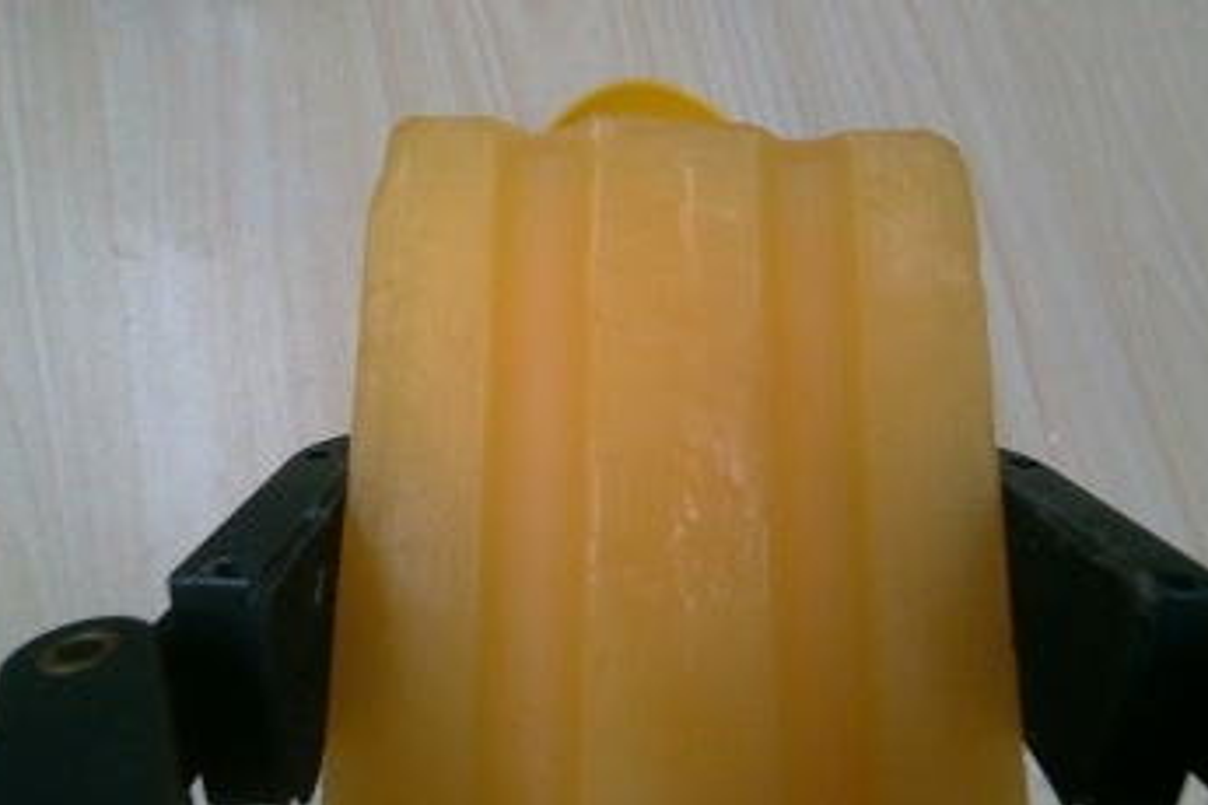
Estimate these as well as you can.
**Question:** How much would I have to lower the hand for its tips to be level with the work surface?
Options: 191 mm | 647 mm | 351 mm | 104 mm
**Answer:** 104 mm

